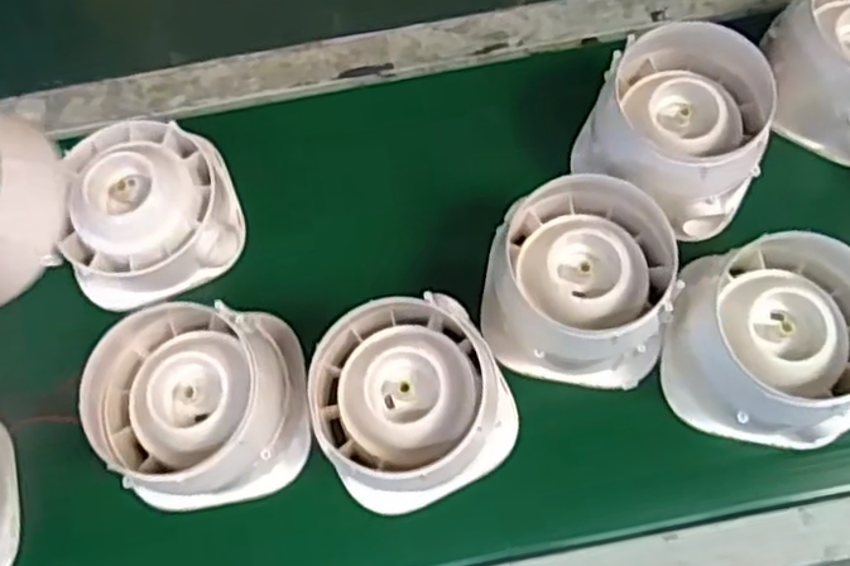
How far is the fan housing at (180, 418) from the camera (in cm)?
56.1
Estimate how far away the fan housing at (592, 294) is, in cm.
59.2
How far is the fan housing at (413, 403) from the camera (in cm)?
56.1
